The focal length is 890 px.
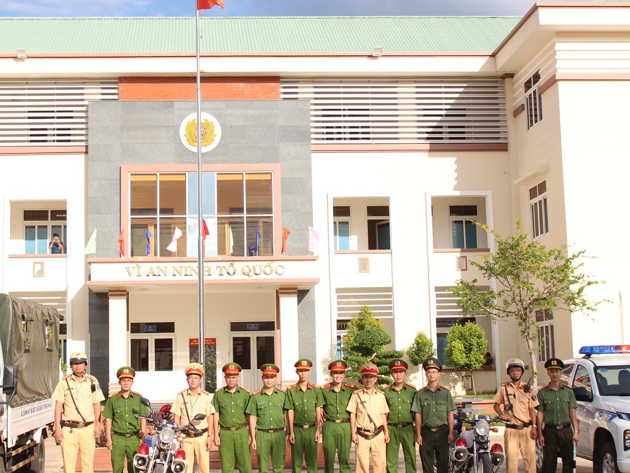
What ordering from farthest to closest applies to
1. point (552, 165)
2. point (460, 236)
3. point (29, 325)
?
point (460, 236), point (552, 165), point (29, 325)

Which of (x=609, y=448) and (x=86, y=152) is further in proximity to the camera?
(x=86, y=152)

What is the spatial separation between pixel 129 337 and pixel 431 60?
12060mm

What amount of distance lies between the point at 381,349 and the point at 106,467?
12650mm

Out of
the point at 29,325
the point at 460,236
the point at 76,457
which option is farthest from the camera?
the point at 460,236

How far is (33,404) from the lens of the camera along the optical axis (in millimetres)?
11822

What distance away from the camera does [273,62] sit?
26298 millimetres

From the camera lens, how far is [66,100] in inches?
1026

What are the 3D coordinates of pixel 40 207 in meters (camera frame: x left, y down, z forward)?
(8.30, -0.89, 26.66)

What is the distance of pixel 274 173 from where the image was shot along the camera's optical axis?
25349 mm

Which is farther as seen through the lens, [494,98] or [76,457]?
[494,98]

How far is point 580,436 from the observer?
1152cm

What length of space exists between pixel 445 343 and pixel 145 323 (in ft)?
28.8

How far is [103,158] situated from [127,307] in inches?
173

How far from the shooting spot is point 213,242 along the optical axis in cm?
2440

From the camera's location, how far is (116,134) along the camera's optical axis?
25.2 meters

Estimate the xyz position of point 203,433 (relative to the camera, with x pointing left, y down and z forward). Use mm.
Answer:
(1266, 2237, 10105)

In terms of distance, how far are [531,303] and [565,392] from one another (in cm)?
1032

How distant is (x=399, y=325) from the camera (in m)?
26.2

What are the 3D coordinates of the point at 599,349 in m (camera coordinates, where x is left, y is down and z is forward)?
(-3.79, 1.51, 12.14)

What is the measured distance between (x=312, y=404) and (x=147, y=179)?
15.9 metres

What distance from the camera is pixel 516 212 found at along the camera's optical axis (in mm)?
26684
